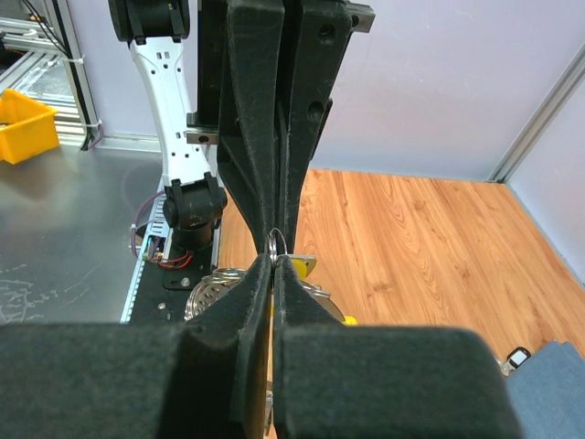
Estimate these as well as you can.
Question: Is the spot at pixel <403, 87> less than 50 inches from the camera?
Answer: yes

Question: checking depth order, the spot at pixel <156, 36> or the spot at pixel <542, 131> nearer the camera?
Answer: the spot at pixel <156, 36>

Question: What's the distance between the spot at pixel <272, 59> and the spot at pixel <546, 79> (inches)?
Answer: 34.9 inches

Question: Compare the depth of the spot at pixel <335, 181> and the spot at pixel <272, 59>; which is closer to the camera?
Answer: the spot at pixel <272, 59>

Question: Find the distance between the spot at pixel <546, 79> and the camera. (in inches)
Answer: 30.6 inches

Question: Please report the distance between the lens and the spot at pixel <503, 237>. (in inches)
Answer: 30.2 inches

